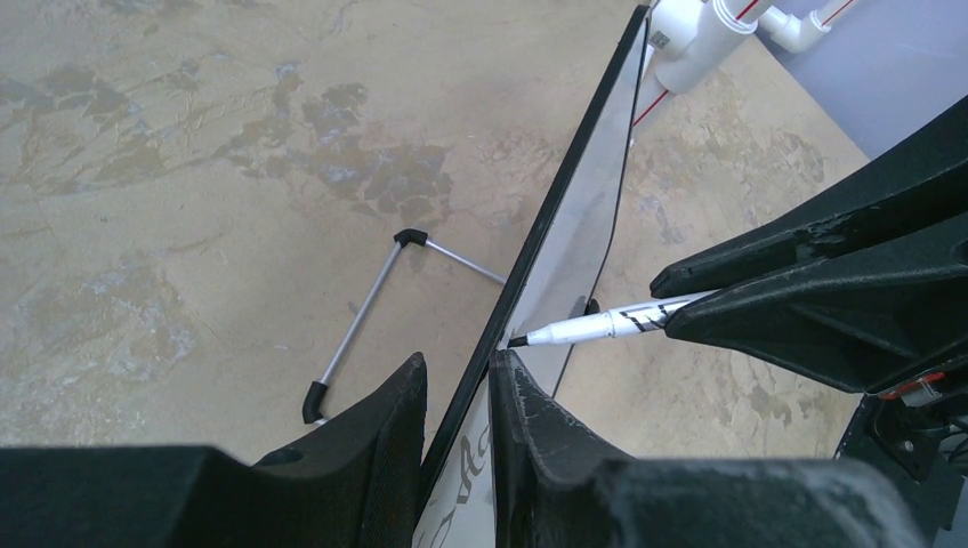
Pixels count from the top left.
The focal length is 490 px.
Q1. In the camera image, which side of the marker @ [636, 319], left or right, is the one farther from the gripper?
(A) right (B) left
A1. (A) right

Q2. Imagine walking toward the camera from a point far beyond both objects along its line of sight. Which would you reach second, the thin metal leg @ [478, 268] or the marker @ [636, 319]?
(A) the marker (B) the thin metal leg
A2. (A) the marker

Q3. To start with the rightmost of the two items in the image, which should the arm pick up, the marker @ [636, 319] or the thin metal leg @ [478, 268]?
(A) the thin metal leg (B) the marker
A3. (B) the marker

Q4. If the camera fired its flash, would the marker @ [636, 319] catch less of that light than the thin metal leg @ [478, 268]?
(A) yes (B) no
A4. (B) no

